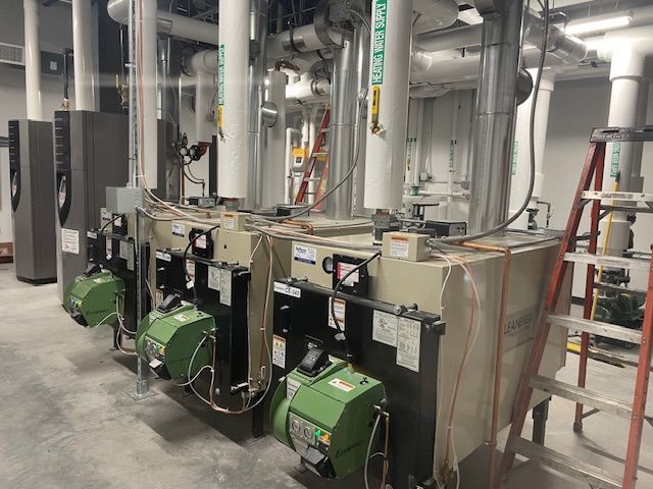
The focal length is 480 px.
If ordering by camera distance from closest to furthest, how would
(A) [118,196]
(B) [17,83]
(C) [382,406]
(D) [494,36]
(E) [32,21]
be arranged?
(C) [382,406], (D) [494,36], (A) [118,196], (E) [32,21], (B) [17,83]

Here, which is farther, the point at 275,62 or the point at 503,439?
the point at 275,62

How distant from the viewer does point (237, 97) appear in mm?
2367

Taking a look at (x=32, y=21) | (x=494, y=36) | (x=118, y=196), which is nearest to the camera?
(x=494, y=36)

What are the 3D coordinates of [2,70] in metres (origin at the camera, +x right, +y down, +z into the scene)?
(-4.05, -2.17, 6.01)

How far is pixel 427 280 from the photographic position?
1512 millimetres

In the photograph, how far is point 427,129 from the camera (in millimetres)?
6418

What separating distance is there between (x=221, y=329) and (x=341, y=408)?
91cm

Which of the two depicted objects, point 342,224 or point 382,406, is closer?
point 382,406

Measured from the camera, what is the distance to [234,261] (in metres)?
2.21

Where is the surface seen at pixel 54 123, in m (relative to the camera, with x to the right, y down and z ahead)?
(-2.29, -1.02, 4.05)

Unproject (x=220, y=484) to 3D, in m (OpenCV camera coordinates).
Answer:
(-0.43, 0.97, 1.94)

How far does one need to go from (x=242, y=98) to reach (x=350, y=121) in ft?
2.59

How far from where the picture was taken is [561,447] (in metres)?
2.36

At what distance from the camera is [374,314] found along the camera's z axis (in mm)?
1600

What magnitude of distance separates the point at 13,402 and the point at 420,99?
5.52 meters

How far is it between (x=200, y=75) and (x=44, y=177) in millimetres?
1995

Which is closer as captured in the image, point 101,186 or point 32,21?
point 101,186

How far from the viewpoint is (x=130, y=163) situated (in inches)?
101

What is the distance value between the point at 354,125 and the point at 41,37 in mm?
5220

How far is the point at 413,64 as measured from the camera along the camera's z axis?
394 centimetres

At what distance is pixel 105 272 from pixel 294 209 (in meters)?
1.26

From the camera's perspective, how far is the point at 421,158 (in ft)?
21.3
